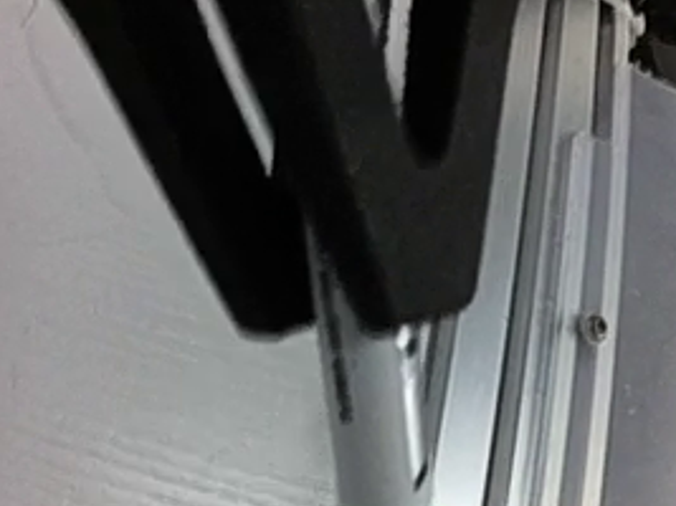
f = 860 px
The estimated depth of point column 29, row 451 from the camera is 23.0 centimetres.
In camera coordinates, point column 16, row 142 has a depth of 25.7 centimetres.
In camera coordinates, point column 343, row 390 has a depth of 8.0 centimetres.
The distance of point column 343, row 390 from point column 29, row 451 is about 18.0 centimetres.
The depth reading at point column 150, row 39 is 7.5 centimetres.
